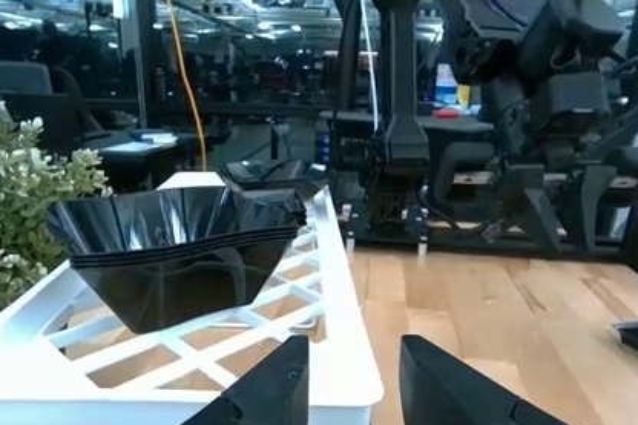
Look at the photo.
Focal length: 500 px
(1) how far away is the rack dish @ [181, 249] from the camera in this shot
Solution: Roughly 6.9 inches
(2) Exercise: find the lateral displacement from the fingertips to the rack dish @ [181, 249].
Solution: Left: 2.2 inches
